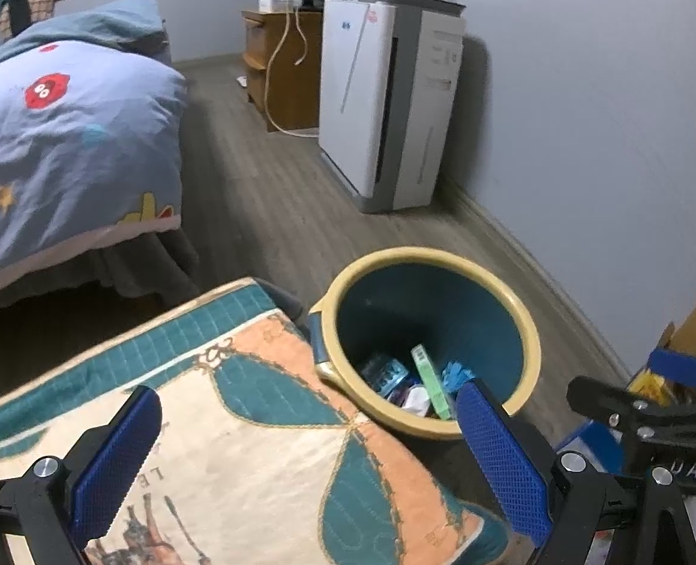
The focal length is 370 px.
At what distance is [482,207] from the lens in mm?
956

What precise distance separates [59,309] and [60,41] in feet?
1.91

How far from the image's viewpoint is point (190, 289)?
656mm

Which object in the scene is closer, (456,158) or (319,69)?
(456,158)

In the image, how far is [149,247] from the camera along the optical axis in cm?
53.3

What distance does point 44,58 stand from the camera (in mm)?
361

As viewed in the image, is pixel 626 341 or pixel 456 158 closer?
pixel 626 341

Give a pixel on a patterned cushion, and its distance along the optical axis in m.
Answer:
(251,462), 0.299 m

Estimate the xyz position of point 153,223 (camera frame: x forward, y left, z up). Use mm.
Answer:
(429, 252, 78)

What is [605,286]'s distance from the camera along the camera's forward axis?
63.7 cm

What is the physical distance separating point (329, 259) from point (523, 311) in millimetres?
515

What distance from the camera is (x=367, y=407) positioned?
0.33 m

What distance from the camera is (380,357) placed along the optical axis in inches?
22.16

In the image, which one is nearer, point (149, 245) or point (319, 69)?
point (149, 245)

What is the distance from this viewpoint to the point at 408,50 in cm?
71.0

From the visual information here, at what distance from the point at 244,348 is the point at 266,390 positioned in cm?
5.9

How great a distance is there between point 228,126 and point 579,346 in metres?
1.48

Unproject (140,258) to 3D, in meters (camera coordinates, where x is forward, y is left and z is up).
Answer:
(0.532, 0.336, 0.039)
